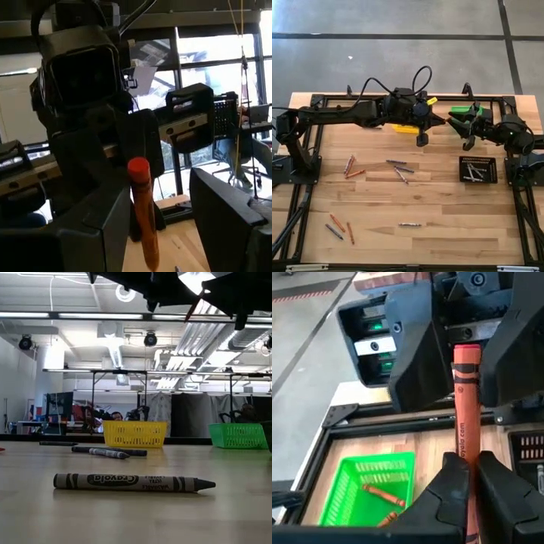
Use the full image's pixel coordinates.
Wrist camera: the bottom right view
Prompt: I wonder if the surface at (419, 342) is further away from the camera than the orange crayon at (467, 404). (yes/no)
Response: Yes

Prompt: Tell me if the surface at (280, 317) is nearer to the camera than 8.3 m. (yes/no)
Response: Yes

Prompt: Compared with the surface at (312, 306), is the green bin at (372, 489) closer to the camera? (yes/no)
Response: Yes

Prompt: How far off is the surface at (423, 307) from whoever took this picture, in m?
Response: Its depth is about 0.147 m.

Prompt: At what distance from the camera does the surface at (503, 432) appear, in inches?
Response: Somewhere near 19.5 in.

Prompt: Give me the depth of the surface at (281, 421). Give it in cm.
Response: It's roughly 223.1 cm from the lens.

